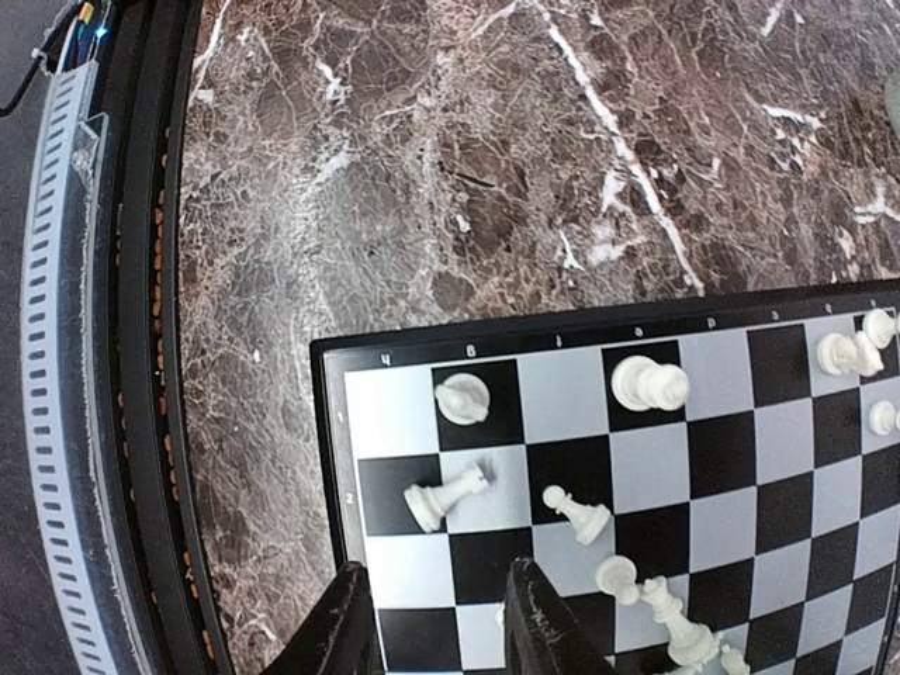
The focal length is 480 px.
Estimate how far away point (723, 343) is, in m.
0.17
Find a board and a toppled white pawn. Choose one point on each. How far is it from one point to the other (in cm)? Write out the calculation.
Board: at (754, 495), depth ≈ 15.9 cm
Toppled white pawn: at (429, 505), depth ≈ 15.7 cm
Difference in the image plane ≈ 13.1 cm
Depth difference = 15.9 − 15.7 = 0.2 cm
Total distance = √(difference in the image plane² + depth difference²) = √(13.1² + 0.2²) = 13.1 cm
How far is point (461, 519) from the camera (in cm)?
17.1
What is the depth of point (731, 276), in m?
0.18
